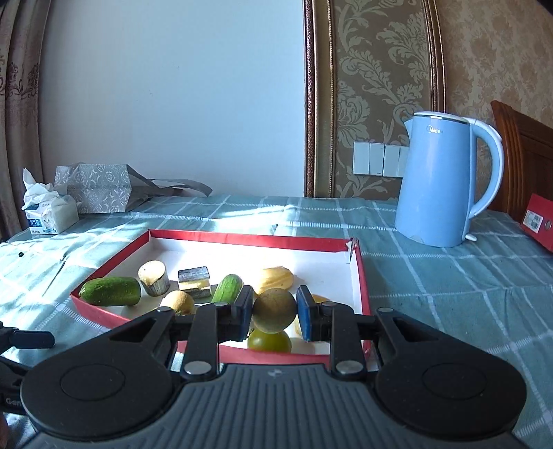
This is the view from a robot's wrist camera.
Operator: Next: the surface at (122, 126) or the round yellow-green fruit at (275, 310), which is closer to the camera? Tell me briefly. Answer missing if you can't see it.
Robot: The round yellow-green fruit at (275, 310) is closer.
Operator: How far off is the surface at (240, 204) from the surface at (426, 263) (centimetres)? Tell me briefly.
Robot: ~41.7 cm
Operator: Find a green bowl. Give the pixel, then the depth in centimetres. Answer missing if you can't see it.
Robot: missing
